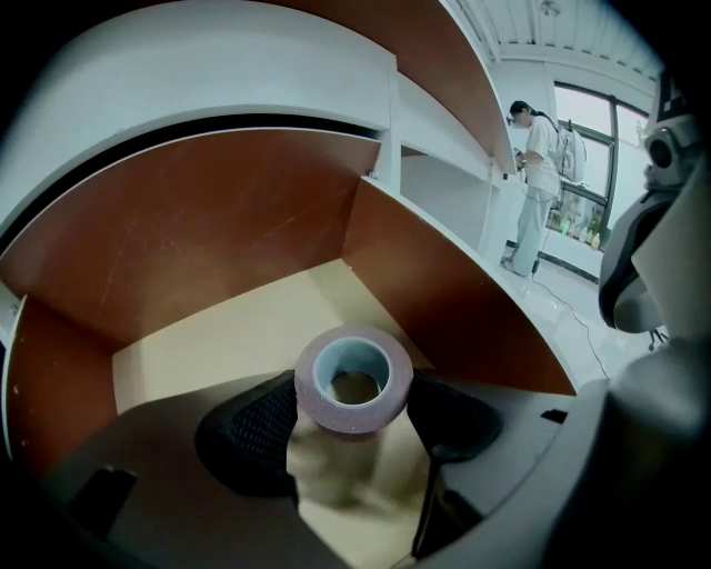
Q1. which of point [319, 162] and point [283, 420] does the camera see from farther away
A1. point [319, 162]

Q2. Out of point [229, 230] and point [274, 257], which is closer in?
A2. point [229, 230]

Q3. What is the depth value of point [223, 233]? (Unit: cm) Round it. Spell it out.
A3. ten centimetres

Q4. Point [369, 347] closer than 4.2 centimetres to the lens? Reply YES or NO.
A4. NO

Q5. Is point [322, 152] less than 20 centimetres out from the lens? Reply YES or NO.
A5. YES

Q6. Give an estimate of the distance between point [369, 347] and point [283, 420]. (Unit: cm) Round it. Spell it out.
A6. six centimetres

